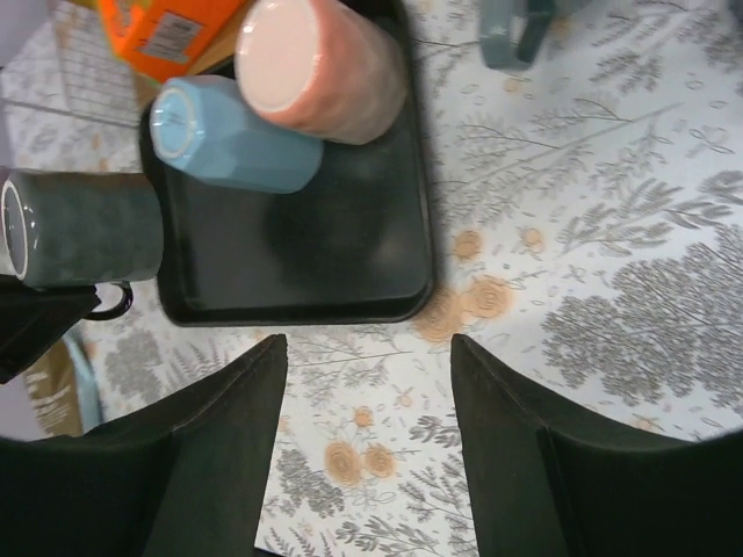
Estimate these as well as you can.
<question>Which side of the mug located at (78, 229) would you tap to send it toward the middle of the picture, right or left? Answer in JSON.</question>
<answer>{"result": "left"}</answer>
<question>Which side of the frame should the arm head for if it wants to touch the handle located at (502, 55): right or left? Answer in JSON.</question>
<answer>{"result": "right"}</answer>
<question>Suppose one were moved onto the camera's line of sight to the other, both keeping their distances. Which of the mug located at (78, 229) or the handle located at (502, 55) would be blocked? Answer in JSON.</question>
<answer>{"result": "the mug"}</answer>
<question>A laser rangefinder at the camera fires one pulse that strikes both the handle located at (502, 55) and the mug located at (78, 229). Does the reflection off the handle located at (502, 55) come back earlier? Answer in JSON.</question>
<answer>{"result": "yes"}</answer>
<question>If this photo were turned upside down, which would then appear higher in it: the handle located at (502, 55) or the mug located at (78, 229)? Answer in JSON.</question>
<answer>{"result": "the mug"}</answer>
<question>If this photo were flipped left to right, would the mug located at (78, 229) appear to the left or right of the handle located at (502, 55)? Answer in JSON.</question>
<answer>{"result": "right"}</answer>
